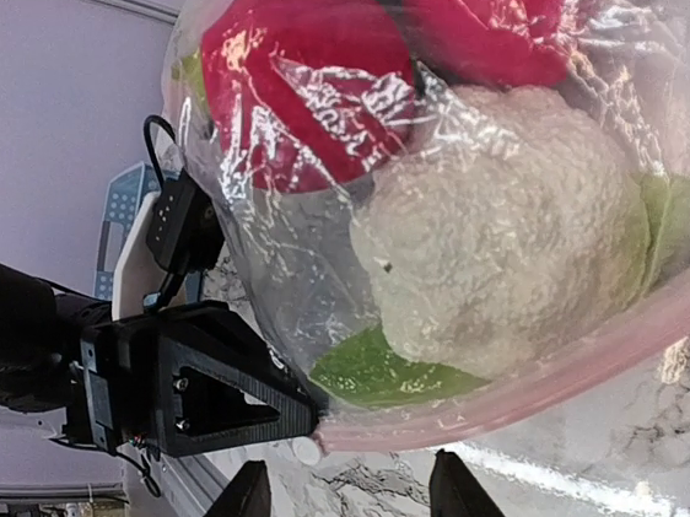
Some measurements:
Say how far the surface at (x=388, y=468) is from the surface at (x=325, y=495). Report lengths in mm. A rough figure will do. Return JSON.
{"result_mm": 64}
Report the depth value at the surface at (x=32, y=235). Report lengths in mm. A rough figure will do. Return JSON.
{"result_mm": 632}
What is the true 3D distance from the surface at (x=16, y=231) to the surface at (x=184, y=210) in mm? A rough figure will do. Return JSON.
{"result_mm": 683}
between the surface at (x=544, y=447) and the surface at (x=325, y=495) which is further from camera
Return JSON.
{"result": "surface at (x=325, y=495)"}
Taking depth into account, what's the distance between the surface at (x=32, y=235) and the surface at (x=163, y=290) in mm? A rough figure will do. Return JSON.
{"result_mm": 652}
